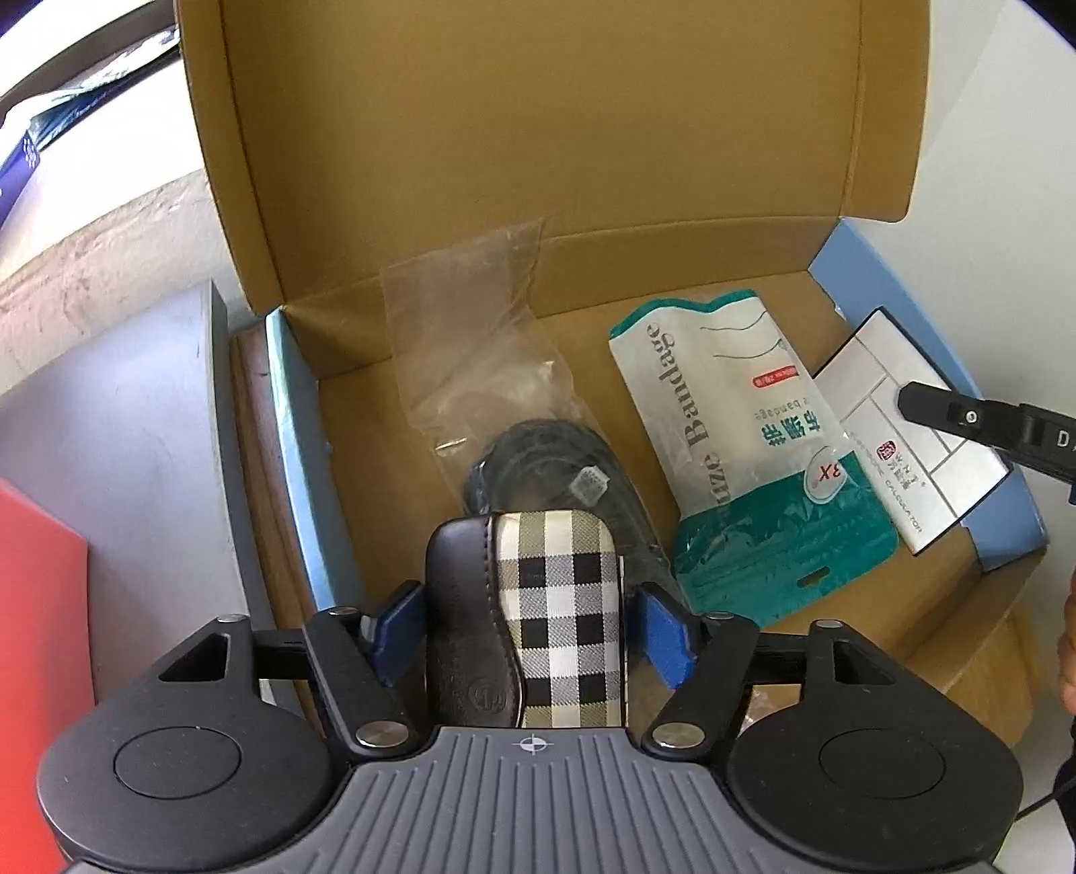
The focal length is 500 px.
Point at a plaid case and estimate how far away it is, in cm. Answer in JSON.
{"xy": [539, 618], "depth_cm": 13.4}
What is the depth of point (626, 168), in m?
0.186
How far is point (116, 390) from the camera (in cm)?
17.3
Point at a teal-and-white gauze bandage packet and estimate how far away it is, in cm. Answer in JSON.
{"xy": [754, 464], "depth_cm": 18.6}
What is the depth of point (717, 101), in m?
0.174
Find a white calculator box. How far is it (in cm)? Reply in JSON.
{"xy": [908, 431], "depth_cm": 19.7}
